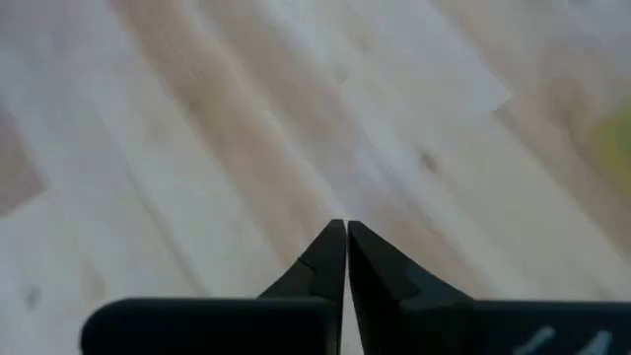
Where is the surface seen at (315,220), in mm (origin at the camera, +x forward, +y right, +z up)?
(183, 0, -23)

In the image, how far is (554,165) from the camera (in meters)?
0.190

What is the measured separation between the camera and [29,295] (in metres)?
0.174

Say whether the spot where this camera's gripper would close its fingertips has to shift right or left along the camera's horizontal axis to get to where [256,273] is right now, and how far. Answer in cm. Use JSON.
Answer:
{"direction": "left", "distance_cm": 4.3}

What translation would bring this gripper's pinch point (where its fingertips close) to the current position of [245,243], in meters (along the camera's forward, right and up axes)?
(0.071, -0.049, -0.017)

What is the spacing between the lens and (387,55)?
206mm

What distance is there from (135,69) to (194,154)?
71mm

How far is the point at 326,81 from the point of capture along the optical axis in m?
0.202

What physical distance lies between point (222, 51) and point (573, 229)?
237 mm

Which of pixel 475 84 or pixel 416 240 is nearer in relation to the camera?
pixel 416 240

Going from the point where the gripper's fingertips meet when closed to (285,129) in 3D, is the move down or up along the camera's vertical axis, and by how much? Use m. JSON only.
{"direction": "up", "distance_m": 0.049}

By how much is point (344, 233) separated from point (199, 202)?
0.119 meters

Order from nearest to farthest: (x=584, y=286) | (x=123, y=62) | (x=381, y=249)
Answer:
1. (x=381, y=249)
2. (x=584, y=286)
3. (x=123, y=62)

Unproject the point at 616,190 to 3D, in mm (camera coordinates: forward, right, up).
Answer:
(187, 177, -6)

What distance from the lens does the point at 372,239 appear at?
0.292 feet

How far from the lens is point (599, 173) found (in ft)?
0.621

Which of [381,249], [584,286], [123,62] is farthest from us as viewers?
[123,62]

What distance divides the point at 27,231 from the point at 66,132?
0.061 meters

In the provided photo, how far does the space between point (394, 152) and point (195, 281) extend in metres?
0.136

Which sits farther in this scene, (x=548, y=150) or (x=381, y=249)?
(x=548, y=150)

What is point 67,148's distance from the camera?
0.193 meters

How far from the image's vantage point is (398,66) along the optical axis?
0.671 feet

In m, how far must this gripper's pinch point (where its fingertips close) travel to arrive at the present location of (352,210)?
0.076

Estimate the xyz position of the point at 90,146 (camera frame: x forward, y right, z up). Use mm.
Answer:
(193, -137, 20)

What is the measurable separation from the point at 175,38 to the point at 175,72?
0.025 m

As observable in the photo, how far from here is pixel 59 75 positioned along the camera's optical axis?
0.204 meters
